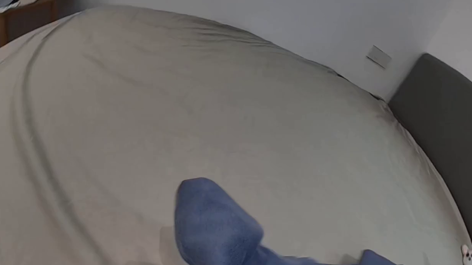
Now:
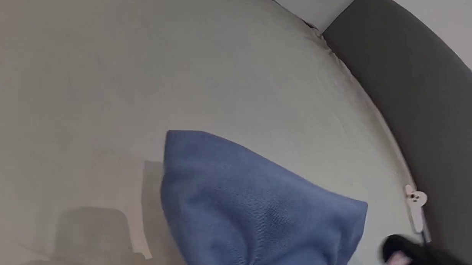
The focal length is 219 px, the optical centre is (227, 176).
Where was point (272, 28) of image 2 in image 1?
[350, 115]
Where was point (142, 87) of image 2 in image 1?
[286, 190]
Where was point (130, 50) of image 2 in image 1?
[270, 159]
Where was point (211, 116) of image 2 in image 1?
[326, 209]
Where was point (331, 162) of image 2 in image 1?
[399, 235]
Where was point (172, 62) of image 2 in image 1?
[297, 168]
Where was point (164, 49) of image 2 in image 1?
[290, 157]
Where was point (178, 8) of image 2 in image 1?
[286, 112]
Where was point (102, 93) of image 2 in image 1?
[264, 194]
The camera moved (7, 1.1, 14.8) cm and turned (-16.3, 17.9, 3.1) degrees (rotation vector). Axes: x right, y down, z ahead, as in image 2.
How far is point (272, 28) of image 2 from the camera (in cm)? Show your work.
Match in image 1: (350, 115)
Lens distortion: too large to triangulate
Estimated depth ≈ 57.4 cm
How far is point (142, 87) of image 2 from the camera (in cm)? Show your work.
Match in image 1: (286, 190)
Lens distortion: too large to triangulate
Estimated depth ≈ 20.3 cm
